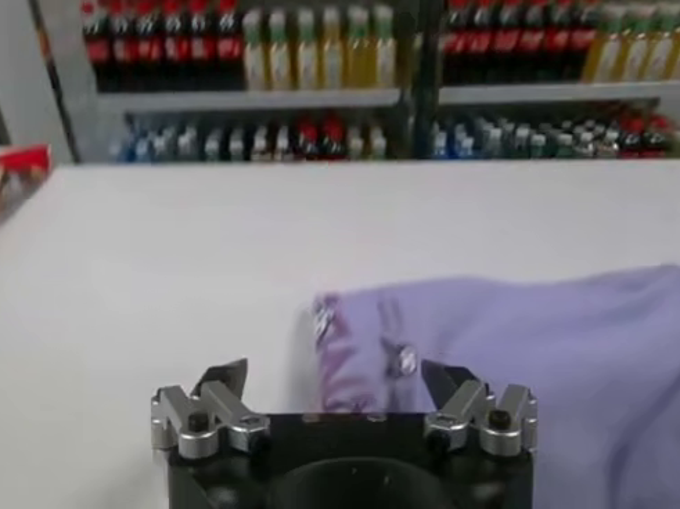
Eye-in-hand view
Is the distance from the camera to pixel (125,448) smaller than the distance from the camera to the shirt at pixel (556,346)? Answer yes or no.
Yes

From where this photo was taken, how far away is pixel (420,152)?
131.9 centimetres

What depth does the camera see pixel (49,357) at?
27.6 centimetres

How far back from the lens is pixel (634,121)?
146.7 centimetres

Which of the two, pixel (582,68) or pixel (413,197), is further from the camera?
Pixel (582,68)

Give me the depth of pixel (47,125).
188.8 centimetres

